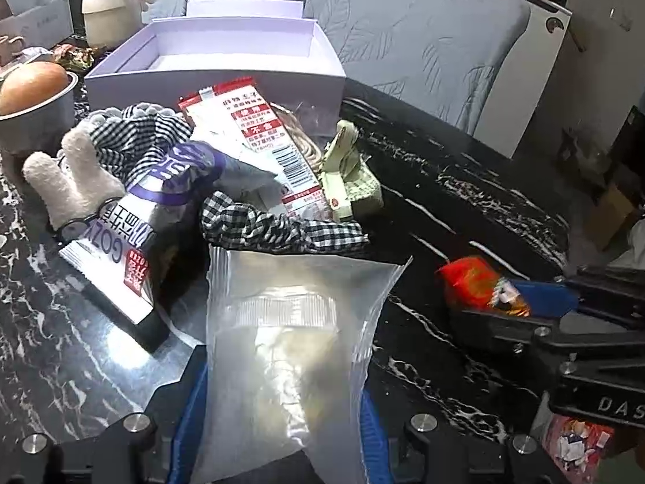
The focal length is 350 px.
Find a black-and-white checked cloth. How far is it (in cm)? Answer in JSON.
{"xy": [234, 225], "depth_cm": 17.1}
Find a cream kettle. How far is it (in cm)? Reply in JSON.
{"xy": [116, 2], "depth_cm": 38.3}
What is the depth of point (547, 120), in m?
1.678
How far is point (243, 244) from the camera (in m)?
0.172
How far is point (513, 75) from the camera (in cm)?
109.9
